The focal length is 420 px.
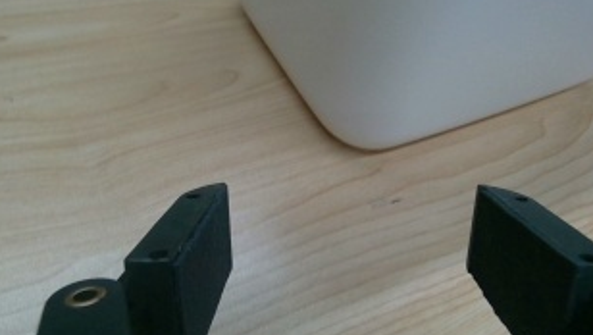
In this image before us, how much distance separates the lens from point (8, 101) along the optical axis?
8.61 inches

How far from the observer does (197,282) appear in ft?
0.252

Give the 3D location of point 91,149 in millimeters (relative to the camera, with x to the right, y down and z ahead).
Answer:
(-101, -9, 210)

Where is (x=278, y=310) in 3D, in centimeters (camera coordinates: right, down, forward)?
(-0.8, 6.2, 17.8)

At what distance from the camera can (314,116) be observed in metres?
0.247

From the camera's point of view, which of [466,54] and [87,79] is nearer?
[466,54]

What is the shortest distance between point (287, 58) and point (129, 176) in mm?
106

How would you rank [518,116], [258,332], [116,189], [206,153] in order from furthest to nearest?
[518,116] > [206,153] > [116,189] > [258,332]

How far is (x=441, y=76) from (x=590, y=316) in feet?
0.472

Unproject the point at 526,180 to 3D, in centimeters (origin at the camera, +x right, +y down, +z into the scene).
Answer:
(13.7, 0.7, 24.4)

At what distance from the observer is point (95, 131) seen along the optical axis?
21.6cm

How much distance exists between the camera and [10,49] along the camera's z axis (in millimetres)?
240

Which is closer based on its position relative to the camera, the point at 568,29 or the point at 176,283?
the point at 176,283

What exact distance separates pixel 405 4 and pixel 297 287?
124 millimetres

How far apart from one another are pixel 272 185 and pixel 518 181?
14.7 cm

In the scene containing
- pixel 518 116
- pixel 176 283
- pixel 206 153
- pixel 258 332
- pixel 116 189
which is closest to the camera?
pixel 176 283

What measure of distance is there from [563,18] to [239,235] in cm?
18.9

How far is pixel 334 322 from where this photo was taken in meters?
0.178

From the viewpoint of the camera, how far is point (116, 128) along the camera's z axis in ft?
0.721

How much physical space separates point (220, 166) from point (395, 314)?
11.2 cm

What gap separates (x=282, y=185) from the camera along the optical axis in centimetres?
21.6

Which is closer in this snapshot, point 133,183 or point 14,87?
point 133,183

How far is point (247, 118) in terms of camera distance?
23.8cm
